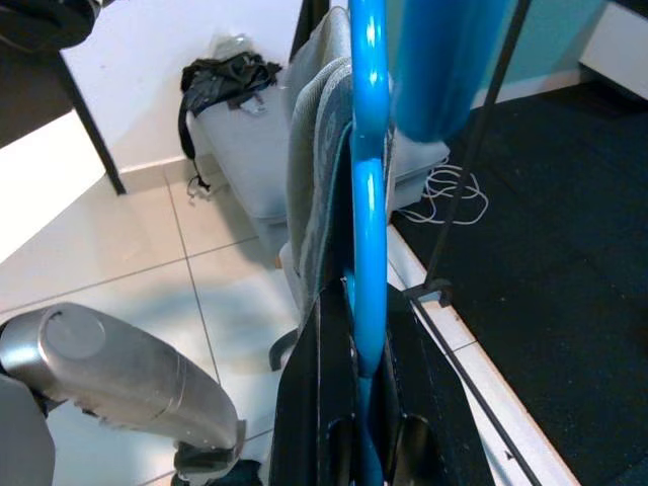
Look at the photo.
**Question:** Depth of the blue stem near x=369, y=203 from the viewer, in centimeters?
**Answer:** 7.4 centimeters

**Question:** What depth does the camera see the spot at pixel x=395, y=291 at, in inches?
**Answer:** 3.5 inches

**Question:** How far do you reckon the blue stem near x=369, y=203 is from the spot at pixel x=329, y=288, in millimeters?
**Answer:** 22 millimeters

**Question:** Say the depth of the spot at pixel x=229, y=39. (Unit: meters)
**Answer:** 1.112 meters

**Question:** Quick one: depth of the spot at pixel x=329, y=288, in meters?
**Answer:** 0.086 meters

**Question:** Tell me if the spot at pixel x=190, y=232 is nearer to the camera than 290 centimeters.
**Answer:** Yes

